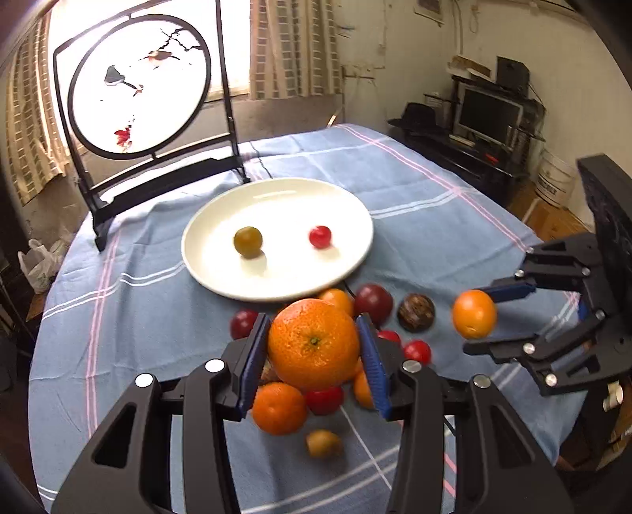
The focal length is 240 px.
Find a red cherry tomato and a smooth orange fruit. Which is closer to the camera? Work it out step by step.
Red cherry tomato: at (326, 402), depth ≈ 16.4 cm
Smooth orange fruit: at (312, 338), depth ≈ 9.6 cm
Depths: 9.6 < 16.4
Closer: smooth orange fruit
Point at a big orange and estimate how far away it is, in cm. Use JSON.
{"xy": [473, 309], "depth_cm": 13.3}
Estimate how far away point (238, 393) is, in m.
0.068
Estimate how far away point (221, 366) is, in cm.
7.5
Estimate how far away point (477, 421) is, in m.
0.046
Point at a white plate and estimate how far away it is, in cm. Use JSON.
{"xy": [284, 207], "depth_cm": 38.8}
